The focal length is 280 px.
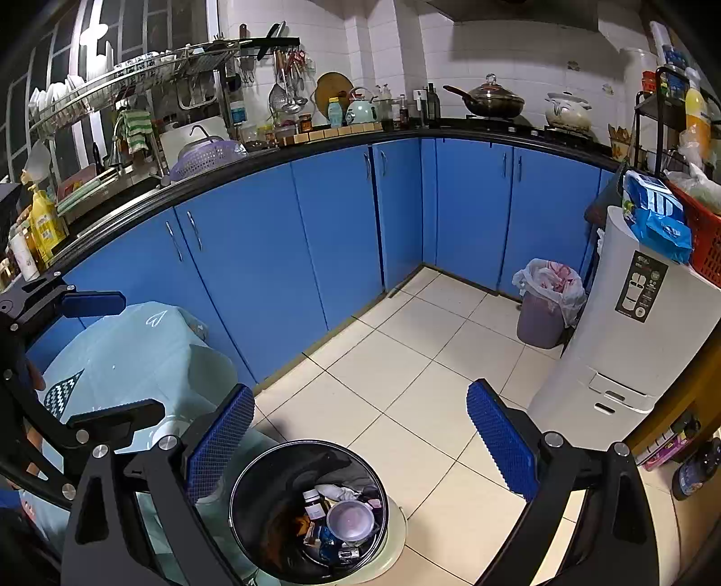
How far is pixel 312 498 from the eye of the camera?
434 millimetres

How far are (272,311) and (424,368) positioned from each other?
592mm

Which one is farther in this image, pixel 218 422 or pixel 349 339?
pixel 349 339

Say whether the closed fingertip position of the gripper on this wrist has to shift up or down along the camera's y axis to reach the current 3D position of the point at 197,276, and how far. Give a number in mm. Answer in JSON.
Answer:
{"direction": "up", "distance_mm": 117}

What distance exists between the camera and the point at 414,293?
137.9cm

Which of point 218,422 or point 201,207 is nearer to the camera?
point 218,422

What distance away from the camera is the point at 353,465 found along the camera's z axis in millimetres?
370

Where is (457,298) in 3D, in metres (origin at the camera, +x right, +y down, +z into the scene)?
(0.483, -0.041, 1.318)

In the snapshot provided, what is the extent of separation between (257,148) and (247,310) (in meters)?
0.588

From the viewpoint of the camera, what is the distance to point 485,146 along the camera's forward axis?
0.915 meters

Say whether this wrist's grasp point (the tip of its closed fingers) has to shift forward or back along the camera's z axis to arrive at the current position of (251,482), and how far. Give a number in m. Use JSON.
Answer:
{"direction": "forward", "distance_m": 0.207}

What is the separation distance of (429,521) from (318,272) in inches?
35.13

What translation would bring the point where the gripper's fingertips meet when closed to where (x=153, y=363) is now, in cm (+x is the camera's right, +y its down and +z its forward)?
(-31.0, 4.9, 19.5)

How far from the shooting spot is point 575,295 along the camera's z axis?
0.800 meters

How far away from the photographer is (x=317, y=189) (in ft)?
2.790

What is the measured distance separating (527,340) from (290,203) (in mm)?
1057

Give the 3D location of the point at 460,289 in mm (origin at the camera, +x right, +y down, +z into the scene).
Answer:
(518, -87, 1365)

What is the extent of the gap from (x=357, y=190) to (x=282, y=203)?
32.3 cm

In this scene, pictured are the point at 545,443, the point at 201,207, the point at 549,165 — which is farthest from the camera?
the point at 549,165

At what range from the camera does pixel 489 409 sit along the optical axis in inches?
3.54

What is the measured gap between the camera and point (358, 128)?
87.5 cm

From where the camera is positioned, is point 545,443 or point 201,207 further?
point 201,207

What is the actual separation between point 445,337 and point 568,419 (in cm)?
62.8

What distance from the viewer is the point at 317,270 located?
39.00 inches

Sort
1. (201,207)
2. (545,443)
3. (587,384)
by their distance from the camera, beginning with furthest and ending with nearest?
(201,207), (587,384), (545,443)

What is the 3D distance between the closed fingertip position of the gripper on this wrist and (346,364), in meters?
0.961

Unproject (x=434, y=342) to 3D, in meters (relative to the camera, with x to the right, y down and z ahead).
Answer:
(0.306, 0.150, 1.109)
